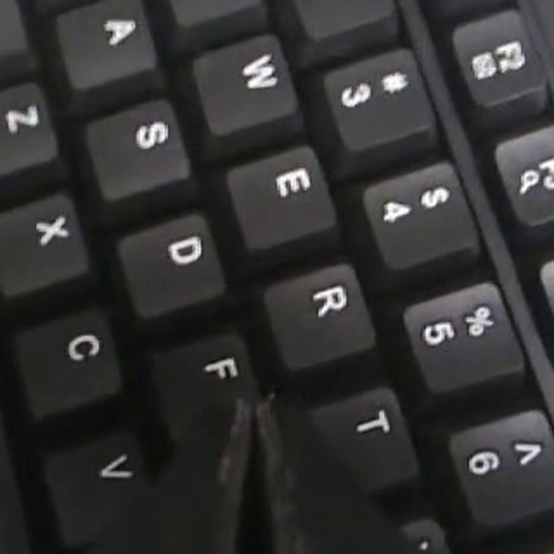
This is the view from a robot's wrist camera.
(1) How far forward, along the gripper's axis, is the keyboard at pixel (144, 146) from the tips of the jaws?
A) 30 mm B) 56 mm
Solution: A)
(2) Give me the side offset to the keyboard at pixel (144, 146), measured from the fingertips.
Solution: 16 mm left.
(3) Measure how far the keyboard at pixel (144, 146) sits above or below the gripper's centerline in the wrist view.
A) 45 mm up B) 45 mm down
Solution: A)
